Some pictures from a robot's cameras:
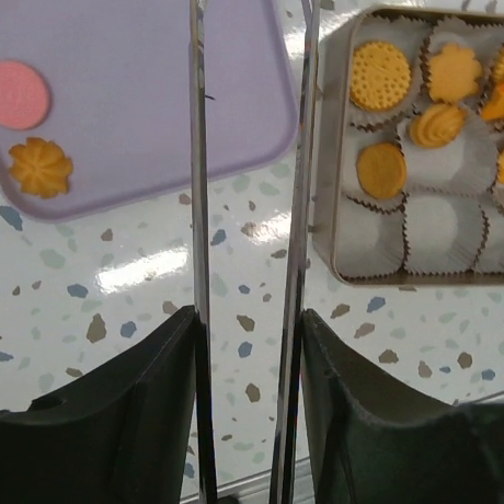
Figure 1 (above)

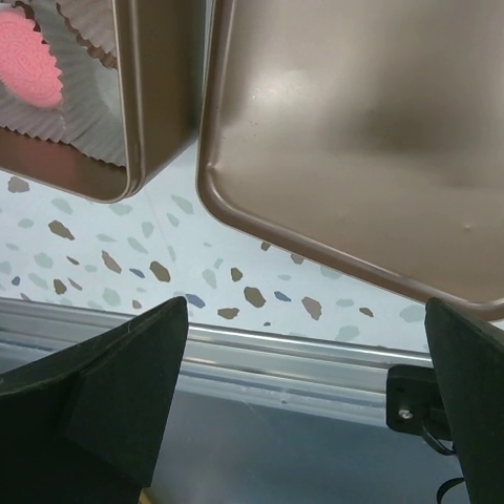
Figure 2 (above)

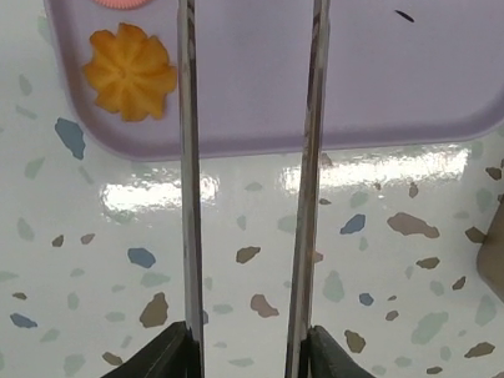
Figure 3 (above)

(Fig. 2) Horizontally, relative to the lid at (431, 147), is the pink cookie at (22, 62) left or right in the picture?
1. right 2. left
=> 2
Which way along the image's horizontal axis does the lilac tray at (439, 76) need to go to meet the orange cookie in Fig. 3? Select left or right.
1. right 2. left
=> 2
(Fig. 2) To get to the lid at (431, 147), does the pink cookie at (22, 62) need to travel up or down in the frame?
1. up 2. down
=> 2
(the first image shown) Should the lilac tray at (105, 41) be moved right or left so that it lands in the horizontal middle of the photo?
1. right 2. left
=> 1
